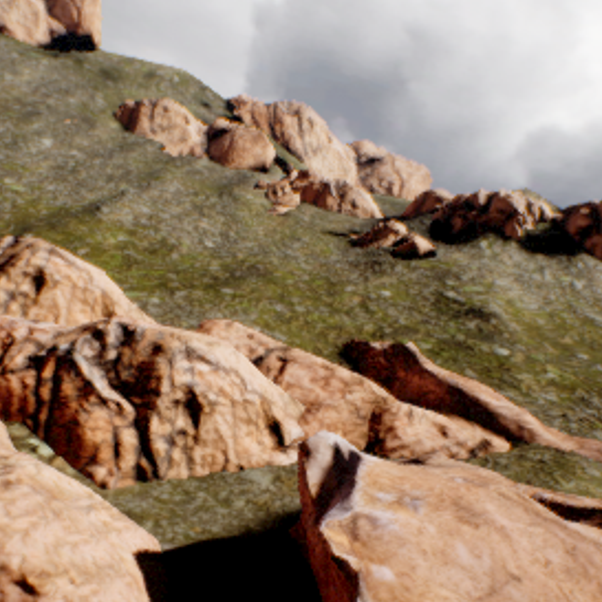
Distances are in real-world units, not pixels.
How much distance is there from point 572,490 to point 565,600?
646 inches

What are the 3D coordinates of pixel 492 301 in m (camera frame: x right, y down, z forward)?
(16.92, 0.42, 63.96)

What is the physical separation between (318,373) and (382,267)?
32439mm

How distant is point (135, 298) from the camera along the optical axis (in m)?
57.0

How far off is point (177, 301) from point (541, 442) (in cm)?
3103

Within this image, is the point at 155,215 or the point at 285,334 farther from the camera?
the point at 155,215

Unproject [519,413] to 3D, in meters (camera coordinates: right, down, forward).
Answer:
(12.40, 6.59, 40.10)

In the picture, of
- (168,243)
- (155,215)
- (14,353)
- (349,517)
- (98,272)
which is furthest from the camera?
(155,215)

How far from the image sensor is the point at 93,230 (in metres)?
71.2

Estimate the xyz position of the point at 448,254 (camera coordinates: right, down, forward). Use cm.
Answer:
(1537, -430, 7623)

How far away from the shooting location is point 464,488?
2150cm

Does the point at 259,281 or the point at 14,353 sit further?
the point at 259,281

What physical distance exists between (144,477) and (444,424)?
16.7 meters

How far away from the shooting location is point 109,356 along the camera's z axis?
1382 inches

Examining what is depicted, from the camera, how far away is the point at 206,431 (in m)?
33.8

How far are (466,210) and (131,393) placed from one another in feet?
186

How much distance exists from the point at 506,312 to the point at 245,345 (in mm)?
27621

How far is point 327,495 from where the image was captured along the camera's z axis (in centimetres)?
2263

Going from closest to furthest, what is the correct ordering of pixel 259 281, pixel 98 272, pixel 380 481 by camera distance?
pixel 380 481 < pixel 98 272 < pixel 259 281

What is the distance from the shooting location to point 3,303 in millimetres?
42773

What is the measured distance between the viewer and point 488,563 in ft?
60.5

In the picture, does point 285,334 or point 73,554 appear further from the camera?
point 285,334

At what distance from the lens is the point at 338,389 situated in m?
39.9
